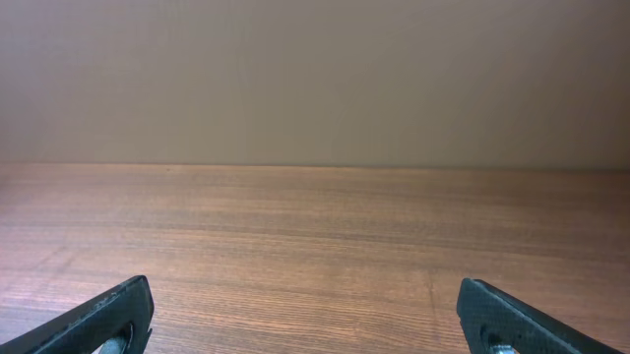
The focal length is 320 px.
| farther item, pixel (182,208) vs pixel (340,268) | pixel (182,208) |
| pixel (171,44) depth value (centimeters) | 55.8 |
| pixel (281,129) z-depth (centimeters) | 60.7 |
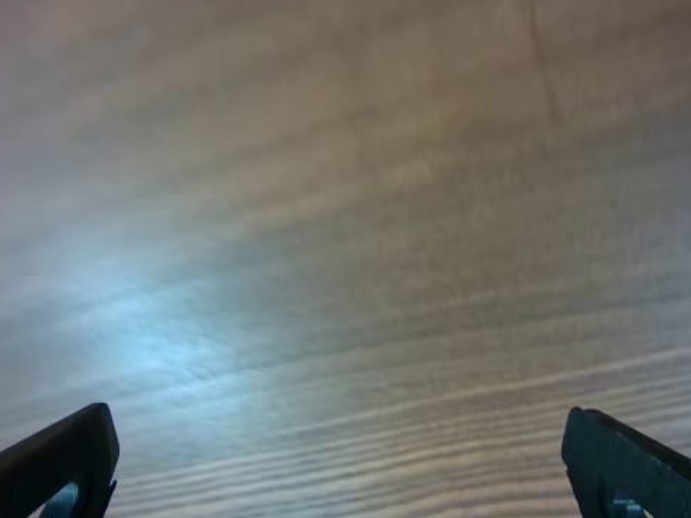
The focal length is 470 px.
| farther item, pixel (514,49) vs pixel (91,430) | pixel (514,49) |
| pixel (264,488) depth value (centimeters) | 26.1 |
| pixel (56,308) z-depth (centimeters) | 32.2 |
